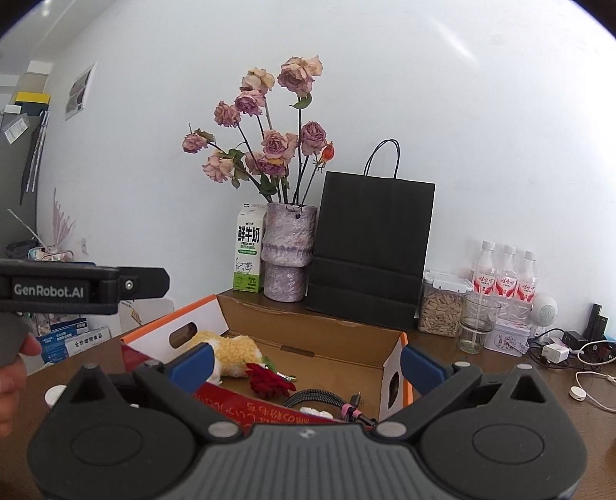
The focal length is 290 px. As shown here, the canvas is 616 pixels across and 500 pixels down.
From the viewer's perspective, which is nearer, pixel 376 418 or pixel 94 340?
pixel 376 418

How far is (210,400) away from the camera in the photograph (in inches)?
9.91

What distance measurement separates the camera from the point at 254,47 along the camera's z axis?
0.708 m

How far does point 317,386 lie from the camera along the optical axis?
1.245 ft

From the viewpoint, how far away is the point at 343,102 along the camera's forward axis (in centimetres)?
66.1

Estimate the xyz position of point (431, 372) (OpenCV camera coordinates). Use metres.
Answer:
(0.048, 0.037, 0.101)

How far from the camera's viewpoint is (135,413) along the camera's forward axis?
54mm

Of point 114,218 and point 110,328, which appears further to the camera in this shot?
point 110,328

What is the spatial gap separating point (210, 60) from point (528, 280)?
47.84 inches

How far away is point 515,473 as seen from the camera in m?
0.034

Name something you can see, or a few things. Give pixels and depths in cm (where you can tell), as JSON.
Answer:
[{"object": "small white cap", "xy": [56, 395]}, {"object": "glass", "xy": [477, 323]}, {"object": "yellow plush toy", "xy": [231, 352], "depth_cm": 35.3}, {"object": "red packet", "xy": [254, 410], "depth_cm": 23.8}, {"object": "coiled braided cable", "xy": [321, 397]}, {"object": "open cardboard box", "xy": [327, 342], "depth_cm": 45.3}]

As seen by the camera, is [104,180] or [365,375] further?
[104,180]

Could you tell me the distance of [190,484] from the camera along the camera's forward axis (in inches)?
1.46

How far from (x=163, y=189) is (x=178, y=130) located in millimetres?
225

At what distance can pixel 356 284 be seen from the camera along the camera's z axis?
63.5 cm

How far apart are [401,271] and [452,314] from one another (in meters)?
0.153

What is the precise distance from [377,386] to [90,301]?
37.8 cm

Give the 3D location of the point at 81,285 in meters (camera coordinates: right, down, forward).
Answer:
(-0.102, 0.004, 0.099)
